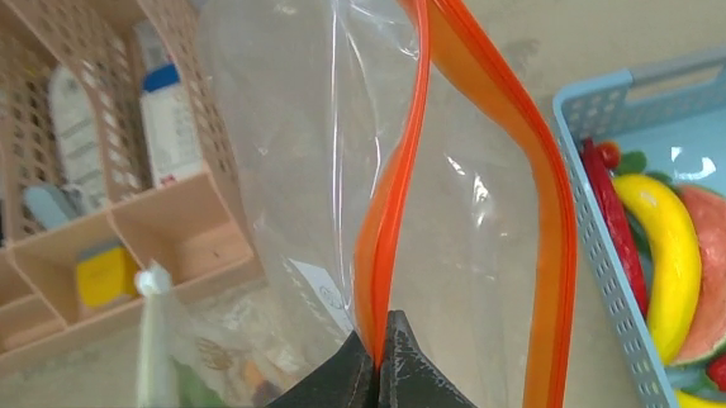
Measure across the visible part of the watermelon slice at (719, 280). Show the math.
Actual span: about 12.0 cm
Edges: (717, 352), (722, 197)
Span in the image = sqrt((722 - 717)^2 + (352 - 197)^2) = 155 px
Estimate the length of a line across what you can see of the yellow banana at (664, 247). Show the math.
Actual span: about 12.4 cm
Edges: (647, 176), (685, 336)
Span in the image = sqrt((685 - 647)^2 + (336 - 176)^2) = 164 px
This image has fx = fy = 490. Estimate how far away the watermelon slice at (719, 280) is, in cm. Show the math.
Depth = focal length * actual span / span in the image = 490 * 12.0 / 155 = 37.9 cm
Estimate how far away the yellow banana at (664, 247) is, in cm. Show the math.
Depth = focal length * actual span / span in the image = 490 * 12.4 / 164 = 37.0 cm
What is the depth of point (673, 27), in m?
0.474
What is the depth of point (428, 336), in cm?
40.3
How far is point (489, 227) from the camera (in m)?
0.424
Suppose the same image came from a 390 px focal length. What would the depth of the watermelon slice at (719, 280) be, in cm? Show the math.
Depth = focal length * actual span / span in the image = 390 * 12.0 / 155 = 30.2 cm
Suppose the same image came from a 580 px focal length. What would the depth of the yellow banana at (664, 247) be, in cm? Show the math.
Depth = focal length * actual span / span in the image = 580 * 12.4 / 164 = 43.9 cm
